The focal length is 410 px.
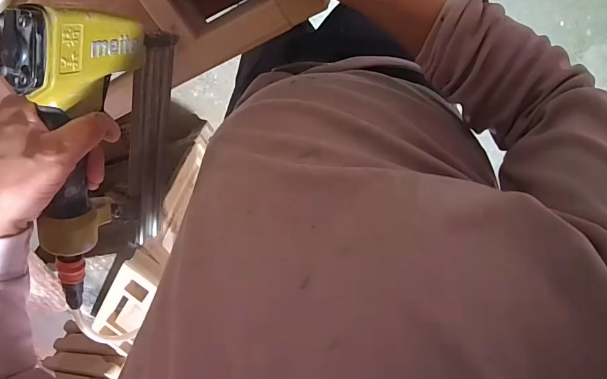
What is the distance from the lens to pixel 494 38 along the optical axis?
0.858 ft

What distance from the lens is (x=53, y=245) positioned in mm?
292

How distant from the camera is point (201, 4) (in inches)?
15.06

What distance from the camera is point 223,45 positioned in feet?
1.174

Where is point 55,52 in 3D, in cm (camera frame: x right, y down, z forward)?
(-15.0, -8.2, 20.8)

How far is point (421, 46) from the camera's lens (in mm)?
294

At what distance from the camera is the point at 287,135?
29.8 cm

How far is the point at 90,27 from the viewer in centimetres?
22.6

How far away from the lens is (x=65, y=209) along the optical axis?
0.911 ft

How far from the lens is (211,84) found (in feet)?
4.329
